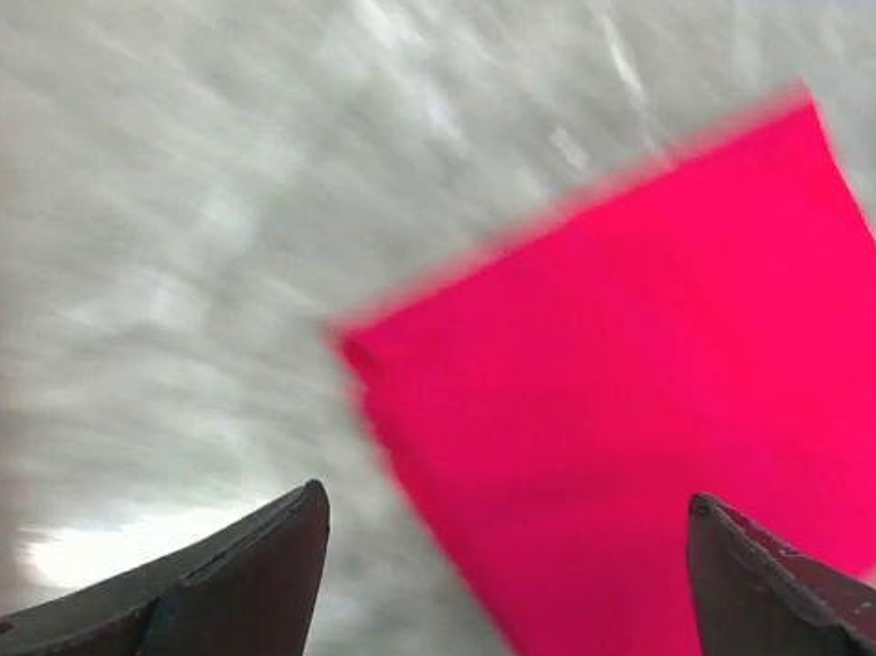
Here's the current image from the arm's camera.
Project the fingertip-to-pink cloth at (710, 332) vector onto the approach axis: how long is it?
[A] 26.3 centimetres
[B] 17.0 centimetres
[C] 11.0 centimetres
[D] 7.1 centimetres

[B]

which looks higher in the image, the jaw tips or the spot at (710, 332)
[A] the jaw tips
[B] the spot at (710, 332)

[B]

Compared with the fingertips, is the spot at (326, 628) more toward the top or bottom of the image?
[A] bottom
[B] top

[A]

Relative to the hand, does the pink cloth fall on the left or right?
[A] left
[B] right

[B]

